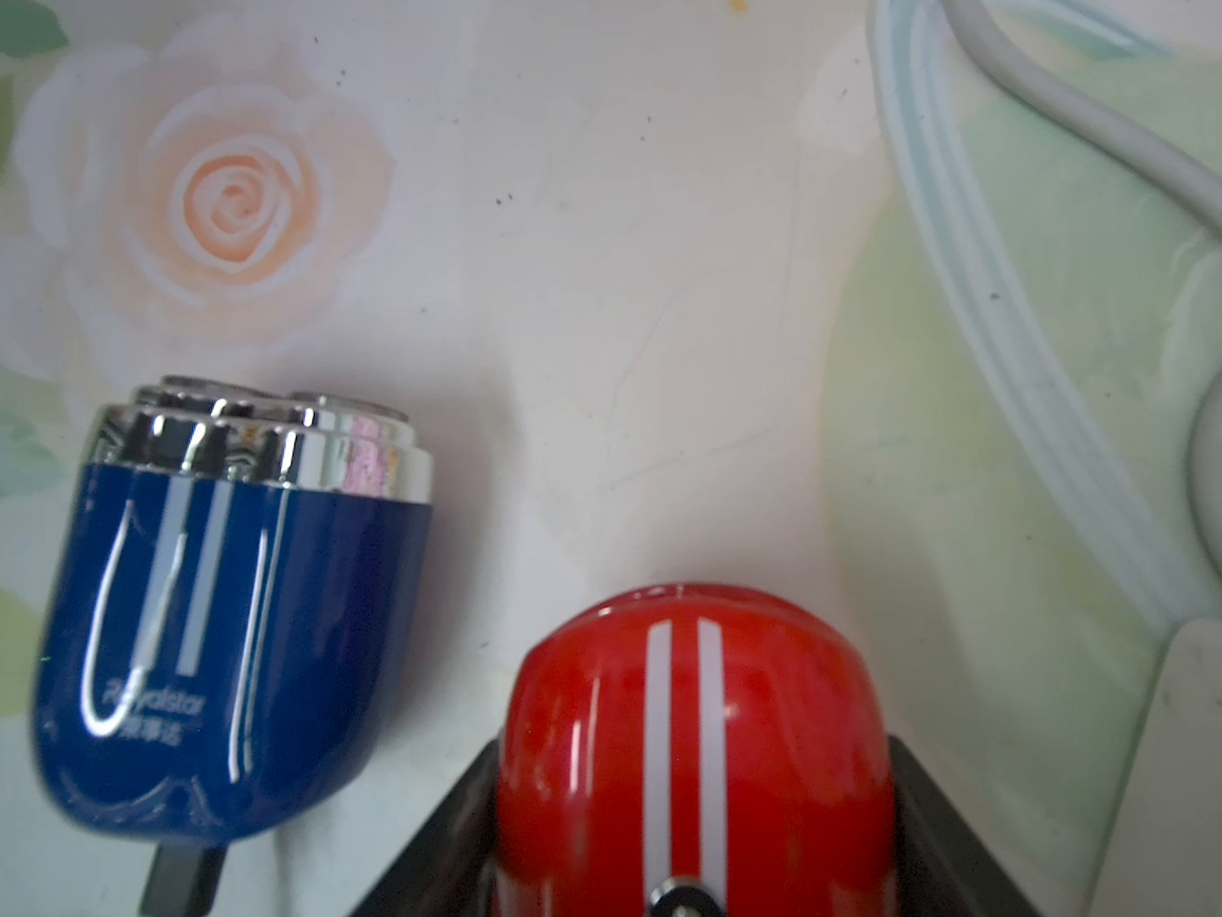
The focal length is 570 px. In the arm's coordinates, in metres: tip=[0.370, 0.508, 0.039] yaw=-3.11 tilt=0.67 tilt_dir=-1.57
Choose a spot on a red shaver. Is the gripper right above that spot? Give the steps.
Red shaver: pixel (688, 724)
Going straight down, the gripper lands at: (697, 763)
Gap right in the image: about -0.002 m
Gap up in the image: about 0.012 m
Image right, in the arm's axes = (cos(yaw), sin(yaw)) = (cos(-3.11), sin(-3.11)) = (-1.000, -0.032)
Image up, in the arm's axes = (-sin(yaw), cos(yaw)) = (0.032, -1.000)
Move = gap right * image right + gap up * image up = -0.002 * (-1.000, -0.032) + 0.012 * (0.032, -1.000) = (0.002, -0.012) m
New position = tip + move = (0.370, 0.508) + (0.002, -0.012) = (0.372, 0.496) m
Distance to move = sqrt(0.002^2 + (-0.012)^2) = 0.012 m
Lined up (within 0.02 m)? 0.012 < 0.02, so yes
